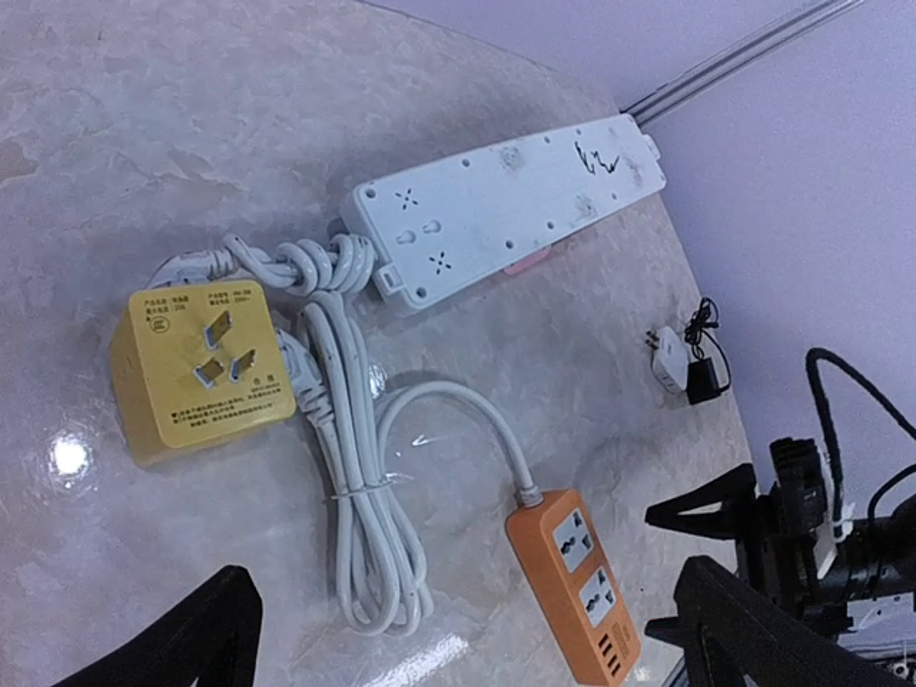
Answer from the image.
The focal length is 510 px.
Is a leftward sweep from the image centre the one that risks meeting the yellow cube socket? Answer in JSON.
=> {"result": "yes"}
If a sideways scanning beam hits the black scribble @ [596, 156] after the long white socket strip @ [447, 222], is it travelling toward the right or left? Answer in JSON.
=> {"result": "right"}
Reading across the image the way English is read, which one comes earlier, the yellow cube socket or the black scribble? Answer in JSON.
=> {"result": "the yellow cube socket"}
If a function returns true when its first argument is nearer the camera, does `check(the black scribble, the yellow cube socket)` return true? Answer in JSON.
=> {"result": "no"}
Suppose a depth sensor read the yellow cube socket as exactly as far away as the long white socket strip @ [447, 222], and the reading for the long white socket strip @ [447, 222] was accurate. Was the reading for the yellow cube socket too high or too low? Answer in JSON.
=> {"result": "too high"}
